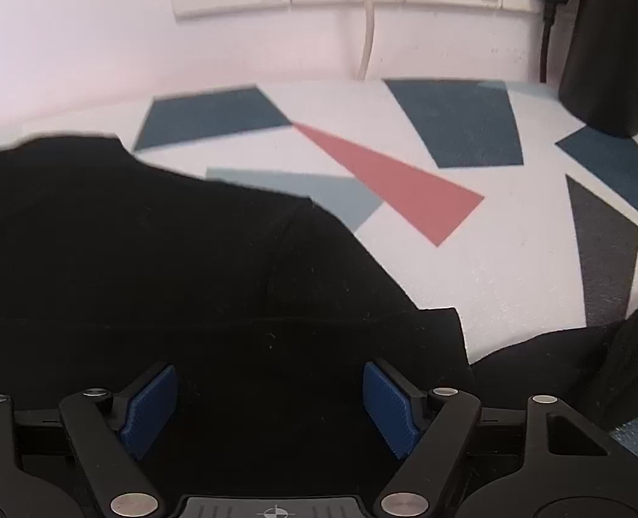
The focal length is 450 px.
distance from camera to the point at x=286, y=103	32 centimetres.
the patterned table at x=508, y=263 distance from viewpoint	22 centimetres.
the black garment at x=96, y=276 depth (from camera)	20 centimetres.
distance from camera to the point at x=511, y=155	28 centimetres.
